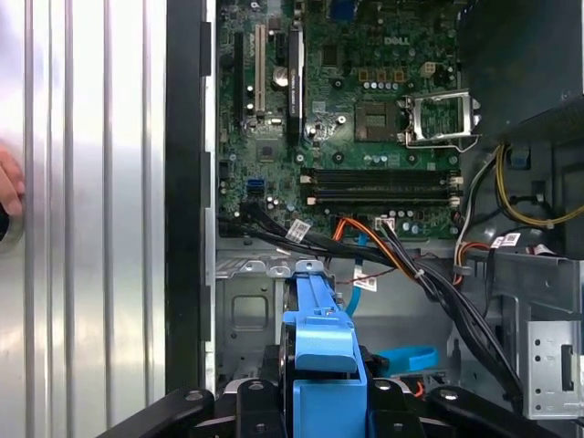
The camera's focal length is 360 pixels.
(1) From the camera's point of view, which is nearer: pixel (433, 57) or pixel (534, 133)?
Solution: Pixel (534, 133).
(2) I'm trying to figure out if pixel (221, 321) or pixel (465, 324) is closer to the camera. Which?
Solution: Pixel (465, 324).
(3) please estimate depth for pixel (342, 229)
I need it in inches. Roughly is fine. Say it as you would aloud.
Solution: Thirteen inches.
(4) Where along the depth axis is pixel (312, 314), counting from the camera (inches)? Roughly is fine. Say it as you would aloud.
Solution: Five inches.
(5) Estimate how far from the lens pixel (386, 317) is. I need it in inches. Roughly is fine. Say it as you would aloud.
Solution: Fifteen inches.
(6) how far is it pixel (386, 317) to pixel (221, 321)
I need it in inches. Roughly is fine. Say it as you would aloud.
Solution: Seven inches.
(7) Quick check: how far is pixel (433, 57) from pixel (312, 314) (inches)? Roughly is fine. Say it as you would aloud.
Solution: Thirteen inches.
